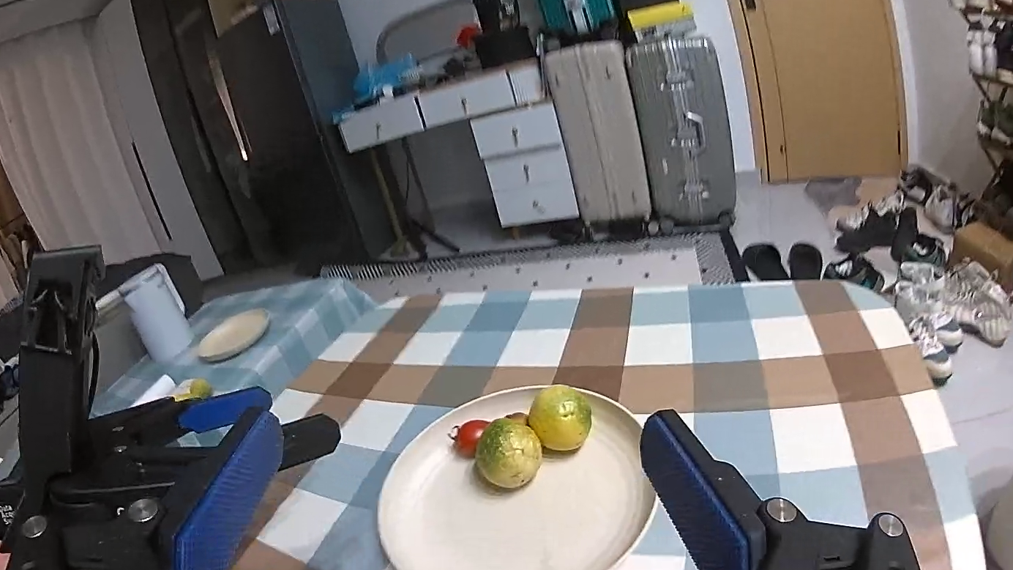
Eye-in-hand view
Query: Horizontal direction for moving the yellow fruit @ [560, 412] to the cream plate @ [243, 329]? (left/right)
Result: left
Query: What depth direction, closer to the camera or farther from it, takes the tomato @ [467, 434] to the cream plate @ [243, 329]?
Result: farther
Query: Which side is the tomato @ [467, 434] on compared to the cream plate @ [243, 329] in the image, right or left?
Result: right
Query: The yellow fruit @ [560, 412] stays put; to reach it, must the cream plate @ [243, 329] move farther from the camera or closer to it?
Result: closer
